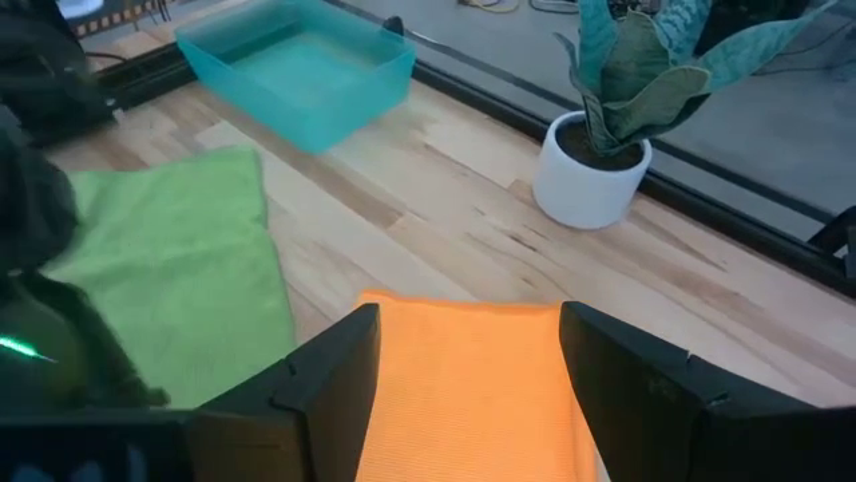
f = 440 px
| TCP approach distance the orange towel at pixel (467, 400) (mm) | 167 |
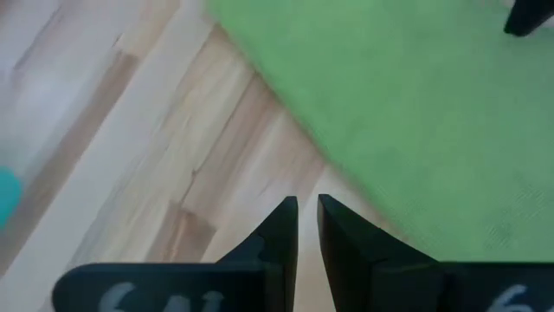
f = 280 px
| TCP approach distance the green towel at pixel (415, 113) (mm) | 87 |
